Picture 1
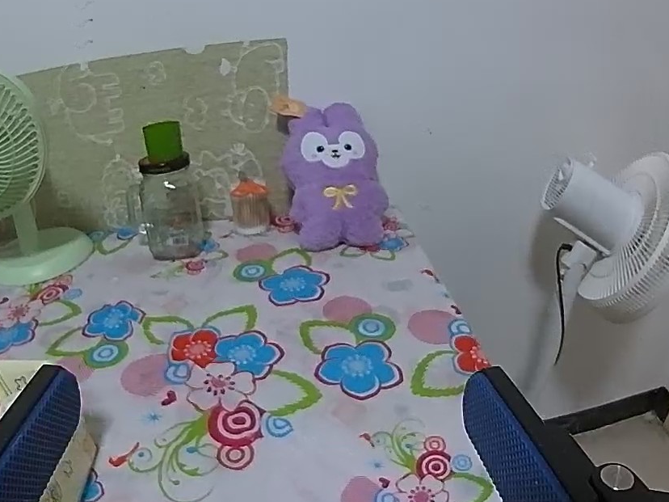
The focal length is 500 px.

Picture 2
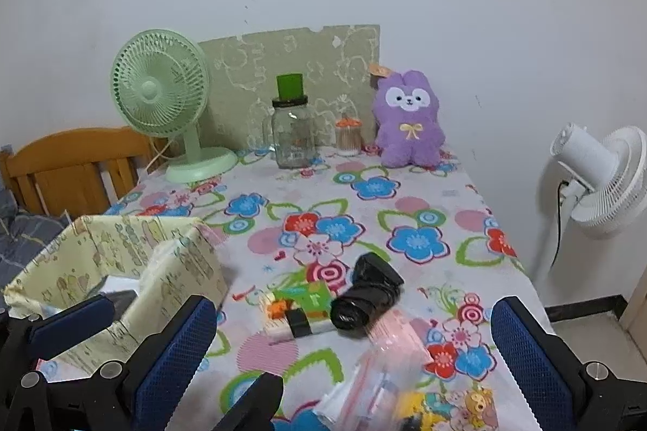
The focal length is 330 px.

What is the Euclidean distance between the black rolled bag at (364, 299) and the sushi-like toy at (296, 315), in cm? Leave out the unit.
6.7
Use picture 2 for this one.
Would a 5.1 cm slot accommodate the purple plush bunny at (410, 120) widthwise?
No.
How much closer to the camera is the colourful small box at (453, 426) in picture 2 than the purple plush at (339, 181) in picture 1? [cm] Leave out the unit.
48.6
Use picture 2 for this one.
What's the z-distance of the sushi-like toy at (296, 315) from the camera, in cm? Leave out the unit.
29.1
